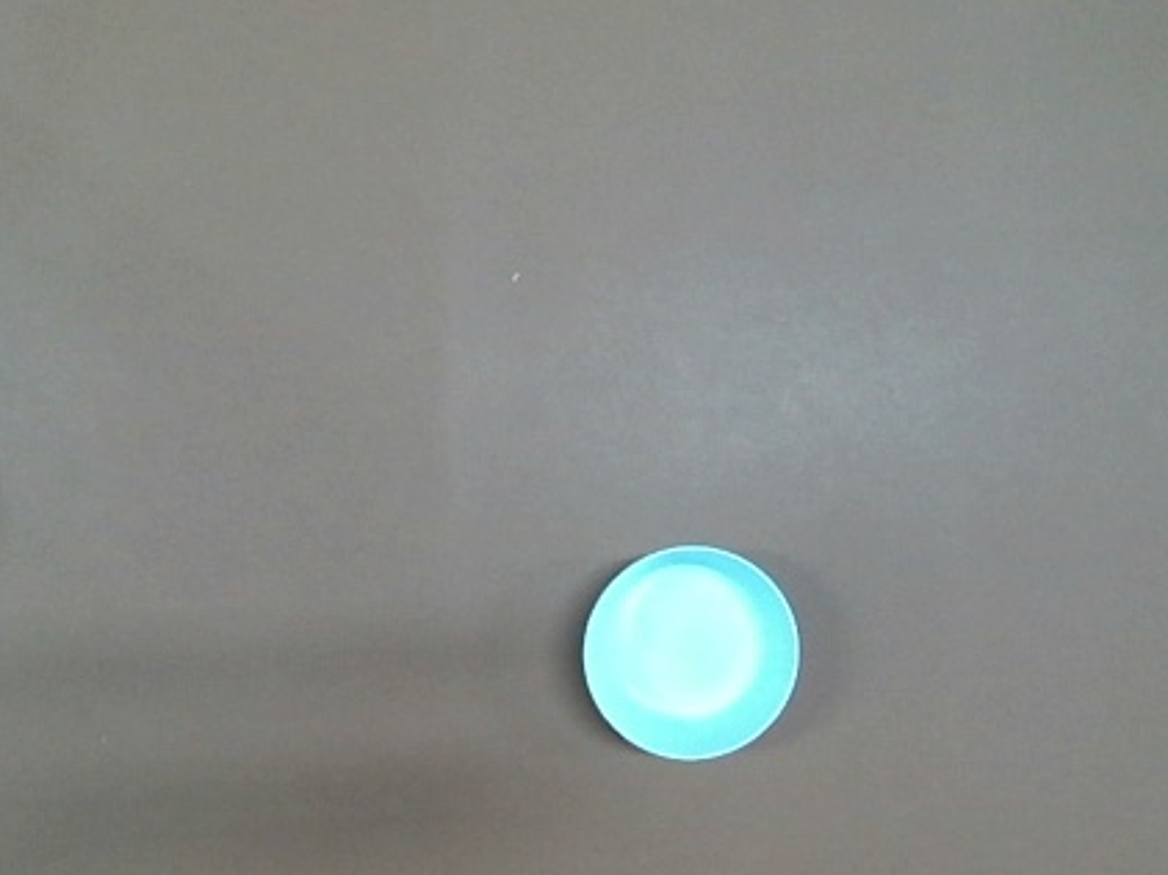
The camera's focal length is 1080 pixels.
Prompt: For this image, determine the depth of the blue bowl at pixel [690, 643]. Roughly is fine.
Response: The blue bowl at pixel [690, 643] appears at a camera distance of 0.63 meters.

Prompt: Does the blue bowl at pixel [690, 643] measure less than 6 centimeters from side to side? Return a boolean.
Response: False

